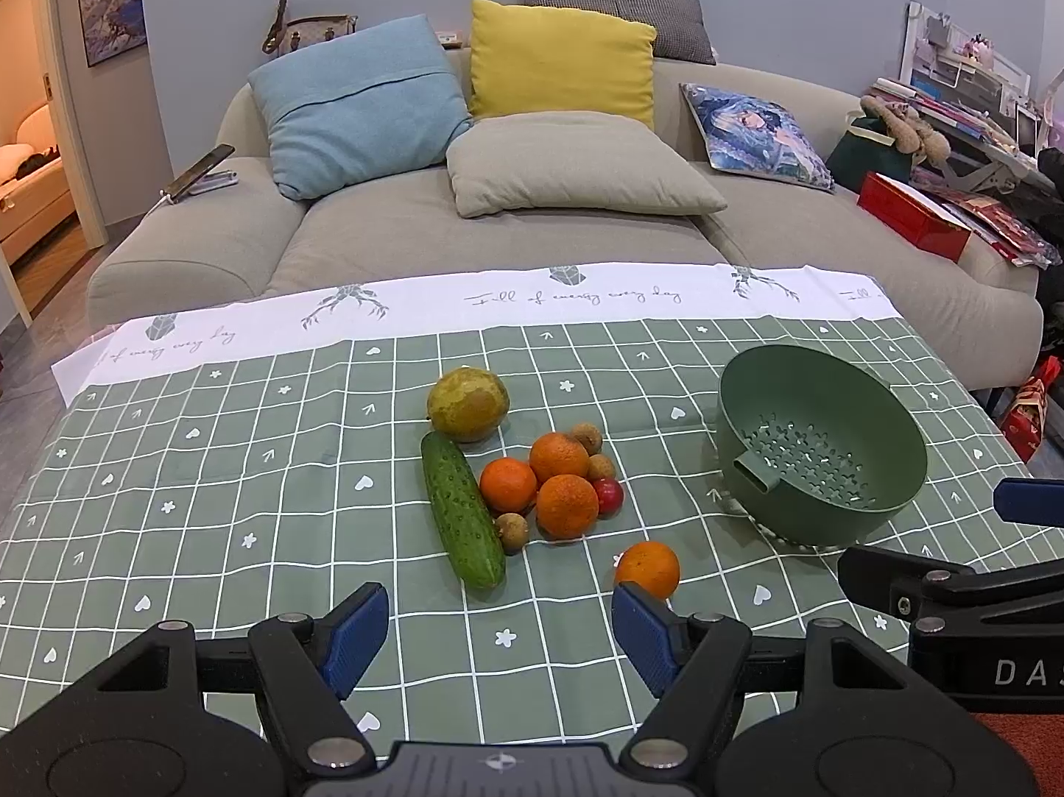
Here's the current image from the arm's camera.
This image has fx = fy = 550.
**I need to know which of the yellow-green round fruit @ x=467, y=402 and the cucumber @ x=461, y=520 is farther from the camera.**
yellow-green round fruit

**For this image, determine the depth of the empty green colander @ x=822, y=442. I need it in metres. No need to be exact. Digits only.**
0.47

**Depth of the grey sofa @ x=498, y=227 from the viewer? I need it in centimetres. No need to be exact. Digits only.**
79

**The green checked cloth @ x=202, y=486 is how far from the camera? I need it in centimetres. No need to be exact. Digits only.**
45

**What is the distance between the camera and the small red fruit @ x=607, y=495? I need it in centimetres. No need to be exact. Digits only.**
41

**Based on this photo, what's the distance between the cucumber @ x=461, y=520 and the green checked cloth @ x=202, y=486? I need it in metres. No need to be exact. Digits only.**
0.25

